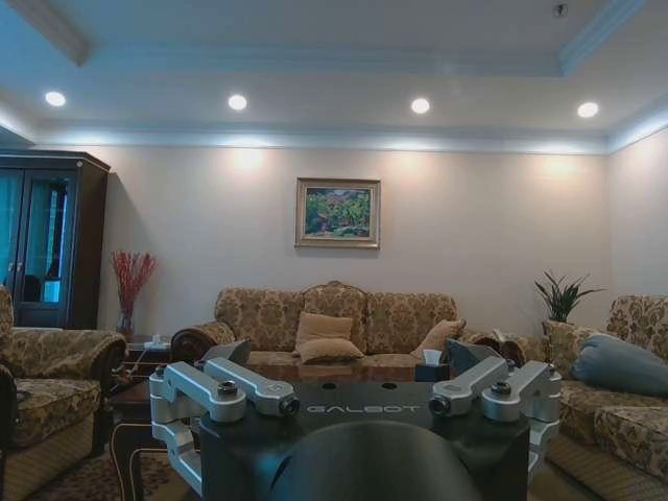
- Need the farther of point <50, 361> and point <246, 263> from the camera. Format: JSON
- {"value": "point <246, 263>"}
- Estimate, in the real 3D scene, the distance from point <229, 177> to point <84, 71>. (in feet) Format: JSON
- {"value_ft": 4.7}
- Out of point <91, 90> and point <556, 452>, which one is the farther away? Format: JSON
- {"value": "point <91, 90>"}
